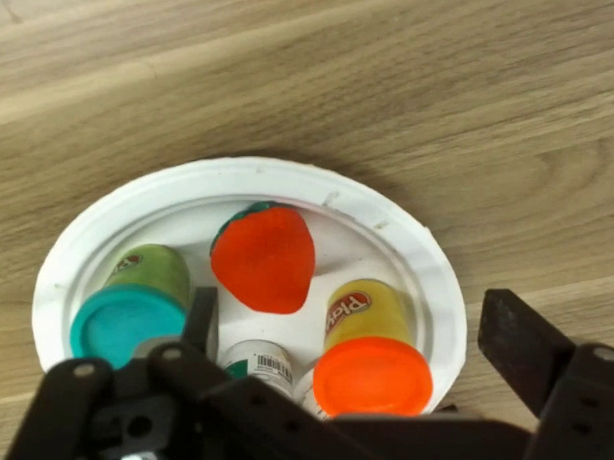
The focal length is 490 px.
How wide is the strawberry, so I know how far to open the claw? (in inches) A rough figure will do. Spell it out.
two inches
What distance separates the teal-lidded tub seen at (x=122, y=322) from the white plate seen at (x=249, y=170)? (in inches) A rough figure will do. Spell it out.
three inches
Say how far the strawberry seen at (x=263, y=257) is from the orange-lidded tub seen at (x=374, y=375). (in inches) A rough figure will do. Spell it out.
three inches
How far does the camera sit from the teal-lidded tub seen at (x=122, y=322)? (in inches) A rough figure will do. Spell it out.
eight inches
